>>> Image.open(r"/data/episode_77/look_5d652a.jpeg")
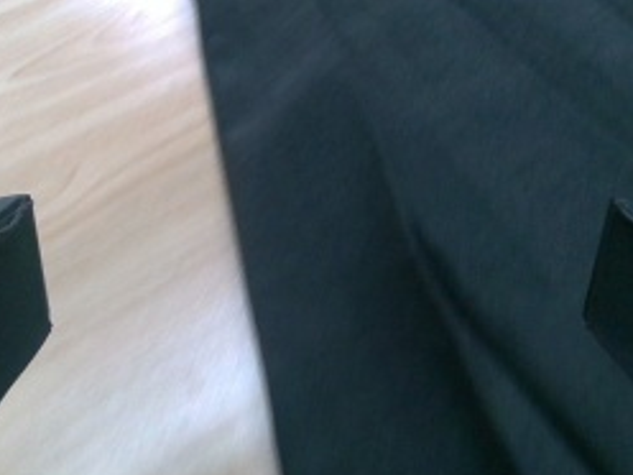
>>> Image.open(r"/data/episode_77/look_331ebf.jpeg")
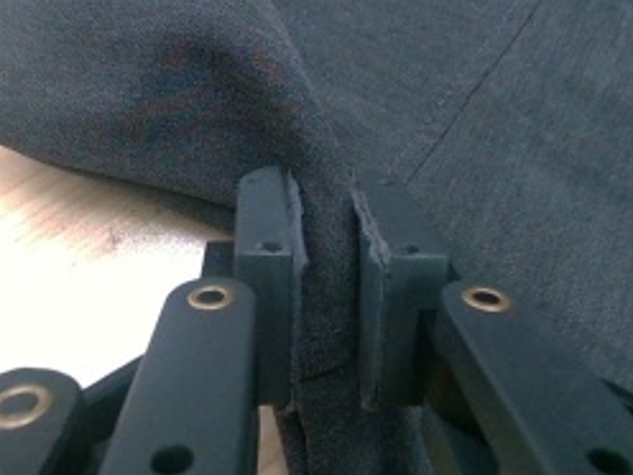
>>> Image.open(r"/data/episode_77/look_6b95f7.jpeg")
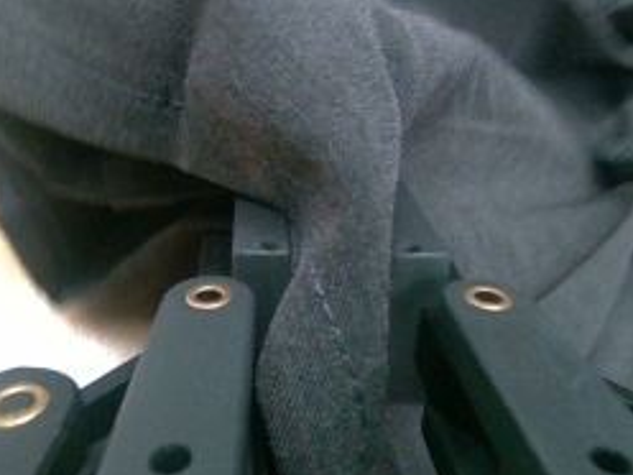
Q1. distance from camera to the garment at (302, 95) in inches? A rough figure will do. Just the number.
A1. 4

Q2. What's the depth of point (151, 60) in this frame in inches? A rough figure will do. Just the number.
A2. 4

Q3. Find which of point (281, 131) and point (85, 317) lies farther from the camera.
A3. point (85, 317)

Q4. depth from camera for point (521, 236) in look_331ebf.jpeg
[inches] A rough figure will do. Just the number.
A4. 5

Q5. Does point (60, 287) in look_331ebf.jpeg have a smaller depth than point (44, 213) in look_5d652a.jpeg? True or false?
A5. true

